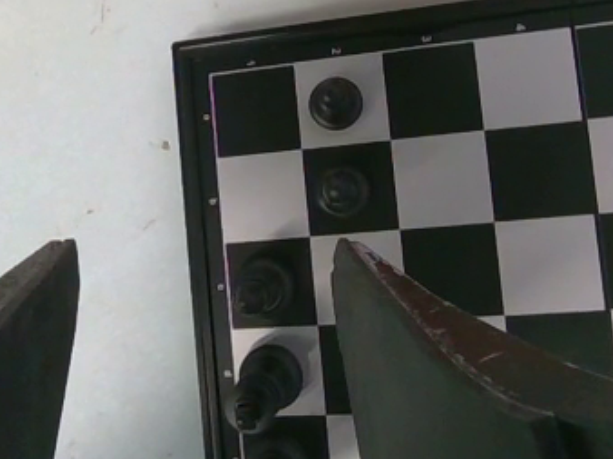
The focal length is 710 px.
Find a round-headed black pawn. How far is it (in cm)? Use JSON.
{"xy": [343, 189], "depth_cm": 27.7}
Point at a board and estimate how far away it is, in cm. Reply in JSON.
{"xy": [566, 151], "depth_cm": 26.5}
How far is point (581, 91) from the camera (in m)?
0.27
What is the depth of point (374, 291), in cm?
11.3
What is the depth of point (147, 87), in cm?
32.6
